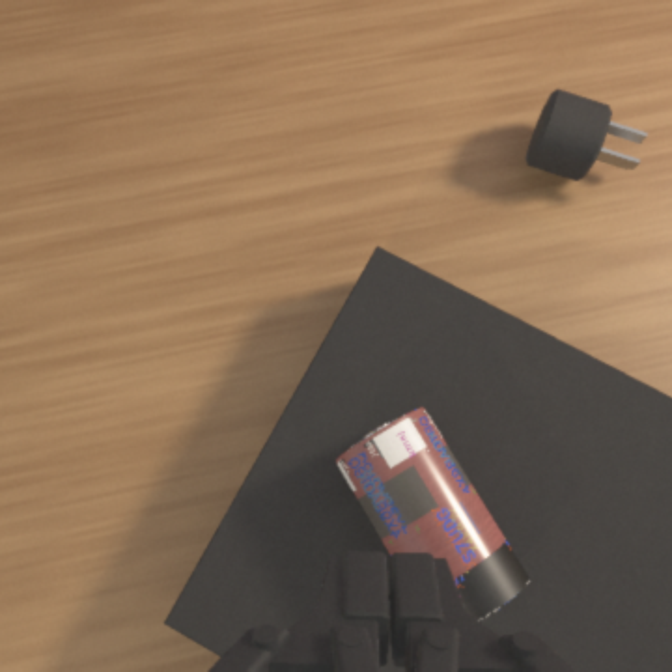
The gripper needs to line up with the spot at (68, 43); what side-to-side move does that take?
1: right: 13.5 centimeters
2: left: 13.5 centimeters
2
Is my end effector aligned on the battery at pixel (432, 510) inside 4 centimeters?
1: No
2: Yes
2
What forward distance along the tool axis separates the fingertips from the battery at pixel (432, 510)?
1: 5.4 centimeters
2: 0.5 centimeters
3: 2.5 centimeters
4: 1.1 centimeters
1
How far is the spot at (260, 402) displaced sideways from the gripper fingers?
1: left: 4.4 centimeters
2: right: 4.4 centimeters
1
